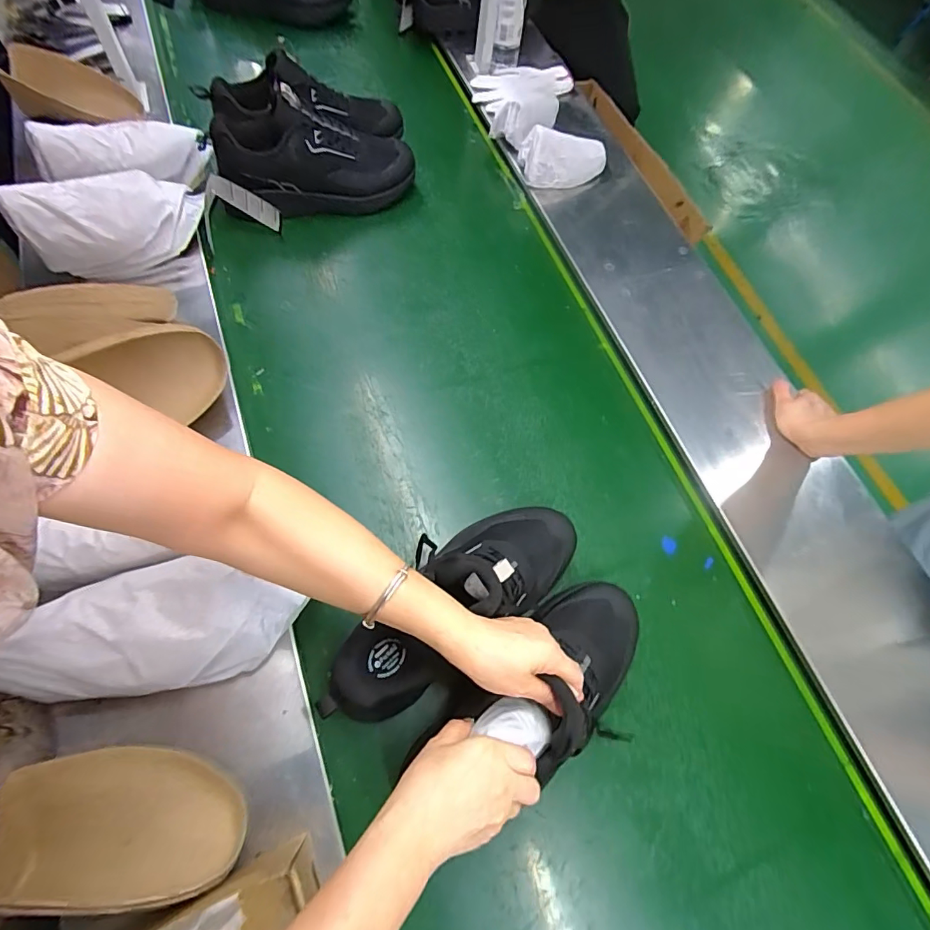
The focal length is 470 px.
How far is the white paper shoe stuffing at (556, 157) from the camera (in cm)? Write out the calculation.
Edge pixels: (517, 157), (606, 157)
True size across the line of sight ~ 16.7 cm
Size in pixels = 606 - 517 = 89 px
Distance from the camera = focal length * true size / size in pixels = 470 * 16.7 / 89 = 88.2 cm
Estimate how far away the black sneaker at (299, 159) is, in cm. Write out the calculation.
Edge pixels: (209, 124), (409, 191)
True size across the line of sight ~ 35.0 cm
Size in pixels = sqrt((409 - 209)**2 + (191 - 124)**2) = 211 px
Distance from the camera = focal length * true size / size in pixels = 470 * 35.0 / 211 = 78.0 cm
